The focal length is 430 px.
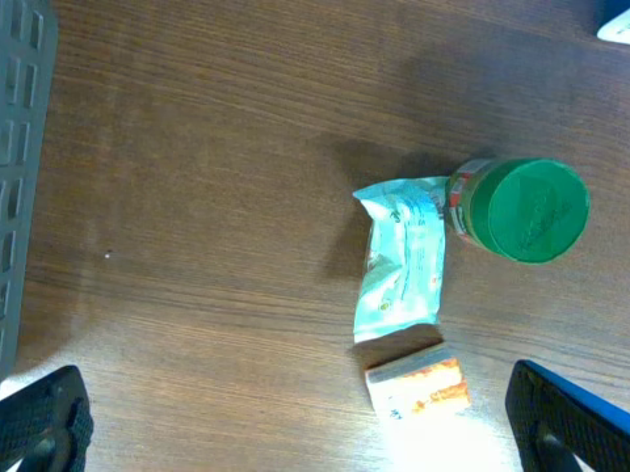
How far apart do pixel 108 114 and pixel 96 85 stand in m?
0.022

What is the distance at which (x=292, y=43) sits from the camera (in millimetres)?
321

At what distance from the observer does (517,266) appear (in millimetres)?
365

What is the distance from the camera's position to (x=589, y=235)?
36.5 centimetres

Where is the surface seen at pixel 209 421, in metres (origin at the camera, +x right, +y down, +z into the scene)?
(-0.093, 0.163, 0.368)

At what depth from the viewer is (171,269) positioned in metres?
0.343

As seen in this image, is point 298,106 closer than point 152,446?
Yes

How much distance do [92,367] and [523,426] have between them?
1.173 feet

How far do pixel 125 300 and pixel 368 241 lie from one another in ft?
0.673

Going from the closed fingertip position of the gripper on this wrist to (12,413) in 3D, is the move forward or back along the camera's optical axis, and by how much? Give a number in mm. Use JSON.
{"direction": "back", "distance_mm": 23}

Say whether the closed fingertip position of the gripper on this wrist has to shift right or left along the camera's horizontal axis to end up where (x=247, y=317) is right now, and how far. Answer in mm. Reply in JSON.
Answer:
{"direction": "left", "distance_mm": 53}

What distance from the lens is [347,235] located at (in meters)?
0.349

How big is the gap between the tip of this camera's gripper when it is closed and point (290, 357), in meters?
0.278

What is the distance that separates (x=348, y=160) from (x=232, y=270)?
12.9 centimetres

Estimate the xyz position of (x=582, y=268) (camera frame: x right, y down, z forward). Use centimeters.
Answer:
(22.9, 2.8, 37.0)

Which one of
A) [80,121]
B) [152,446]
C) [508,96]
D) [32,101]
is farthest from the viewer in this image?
[152,446]

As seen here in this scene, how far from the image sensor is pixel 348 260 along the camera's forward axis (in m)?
0.353

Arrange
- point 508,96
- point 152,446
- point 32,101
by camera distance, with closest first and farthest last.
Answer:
point 32,101 < point 508,96 < point 152,446

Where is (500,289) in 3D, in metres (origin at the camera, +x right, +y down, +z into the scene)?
(0.158, 0.045, 0.368)

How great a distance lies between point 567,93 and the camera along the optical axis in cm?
34.3

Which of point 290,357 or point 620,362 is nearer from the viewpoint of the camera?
point 290,357

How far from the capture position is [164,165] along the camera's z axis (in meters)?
0.329

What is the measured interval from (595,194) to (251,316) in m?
0.304

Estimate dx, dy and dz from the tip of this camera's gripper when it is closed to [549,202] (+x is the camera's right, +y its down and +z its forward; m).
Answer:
(0.150, -0.055, 0.175)

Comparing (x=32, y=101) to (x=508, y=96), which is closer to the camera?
(x=32, y=101)

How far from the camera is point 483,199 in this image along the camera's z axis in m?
0.273

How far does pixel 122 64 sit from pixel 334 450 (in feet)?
1.202
